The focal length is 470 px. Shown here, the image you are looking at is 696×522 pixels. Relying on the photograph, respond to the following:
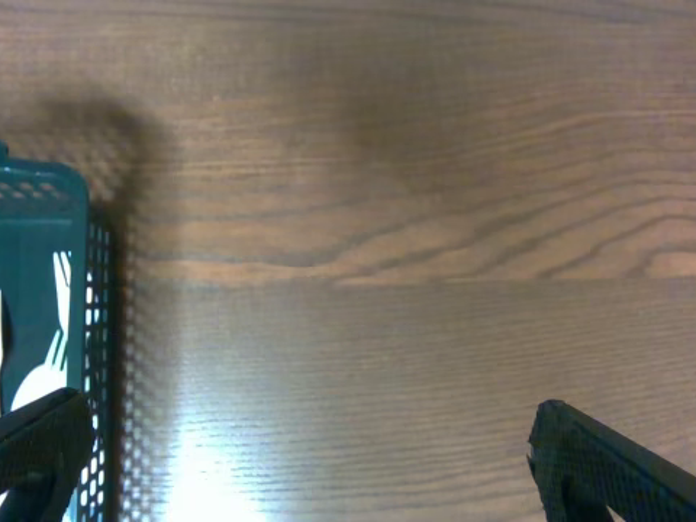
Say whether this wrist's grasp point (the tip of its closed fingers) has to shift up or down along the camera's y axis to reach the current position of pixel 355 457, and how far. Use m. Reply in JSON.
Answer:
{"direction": "down", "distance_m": 0.097}

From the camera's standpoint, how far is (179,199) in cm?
31.5

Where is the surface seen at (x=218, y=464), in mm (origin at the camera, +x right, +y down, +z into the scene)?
(-86, 134, 304)

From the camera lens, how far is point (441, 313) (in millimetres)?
333

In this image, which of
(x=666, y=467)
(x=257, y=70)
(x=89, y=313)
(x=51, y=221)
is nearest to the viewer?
(x=666, y=467)

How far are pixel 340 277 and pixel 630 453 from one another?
256mm

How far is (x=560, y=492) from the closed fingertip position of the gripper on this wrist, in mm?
48

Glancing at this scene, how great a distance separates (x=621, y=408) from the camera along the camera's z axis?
1.132ft

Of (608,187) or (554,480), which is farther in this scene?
(608,187)

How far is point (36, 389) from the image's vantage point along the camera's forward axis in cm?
28.5

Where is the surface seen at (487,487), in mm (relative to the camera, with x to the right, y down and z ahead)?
(94, 154, 327)

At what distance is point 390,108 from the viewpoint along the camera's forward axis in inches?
13.43

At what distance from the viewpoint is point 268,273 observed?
1.047 feet

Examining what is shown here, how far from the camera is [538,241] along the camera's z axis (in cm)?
34.7

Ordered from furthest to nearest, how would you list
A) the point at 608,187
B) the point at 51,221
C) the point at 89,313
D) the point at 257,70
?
the point at 608,187
the point at 257,70
the point at 51,221
the point at 89,313

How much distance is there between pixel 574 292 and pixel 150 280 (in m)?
0.297

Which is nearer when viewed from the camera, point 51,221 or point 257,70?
point 51,221

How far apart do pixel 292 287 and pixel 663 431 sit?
27.9 centimetres

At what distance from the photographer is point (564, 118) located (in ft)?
1.177

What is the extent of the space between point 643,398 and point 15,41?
50.9 centimetres

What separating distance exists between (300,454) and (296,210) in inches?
6.47

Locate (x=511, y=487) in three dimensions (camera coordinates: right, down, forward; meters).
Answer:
(0.110, 0.154, 0.329)

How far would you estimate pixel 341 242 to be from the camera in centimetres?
32.8

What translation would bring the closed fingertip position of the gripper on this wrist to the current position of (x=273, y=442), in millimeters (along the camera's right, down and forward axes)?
(-41, 87, 215)

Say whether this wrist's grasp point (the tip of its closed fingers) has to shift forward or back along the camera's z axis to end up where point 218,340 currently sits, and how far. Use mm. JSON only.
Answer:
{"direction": "forward", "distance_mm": 216}

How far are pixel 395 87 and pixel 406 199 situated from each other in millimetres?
82
